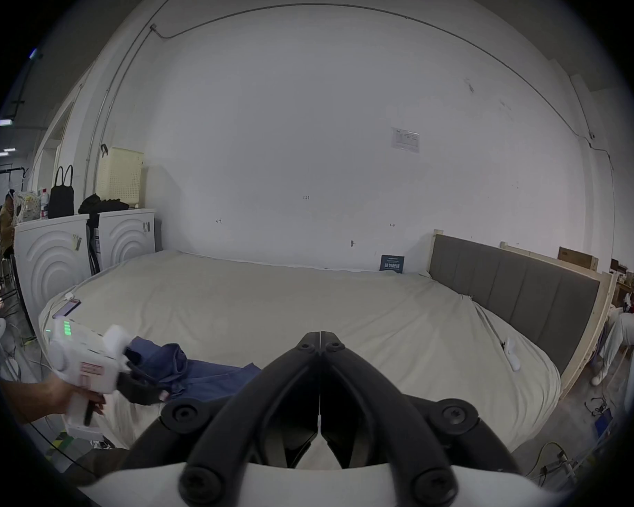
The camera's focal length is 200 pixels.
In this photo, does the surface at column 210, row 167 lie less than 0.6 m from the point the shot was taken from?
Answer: No
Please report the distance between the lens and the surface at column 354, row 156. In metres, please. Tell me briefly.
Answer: Around 1.22 m.
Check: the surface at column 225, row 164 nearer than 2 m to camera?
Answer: Yes
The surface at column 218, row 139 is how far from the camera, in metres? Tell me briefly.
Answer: 1.22 m or so.
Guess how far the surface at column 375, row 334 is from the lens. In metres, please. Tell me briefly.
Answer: Depth: 0.57 m.
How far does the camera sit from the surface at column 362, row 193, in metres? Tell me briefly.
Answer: Maybe 1.27 m.
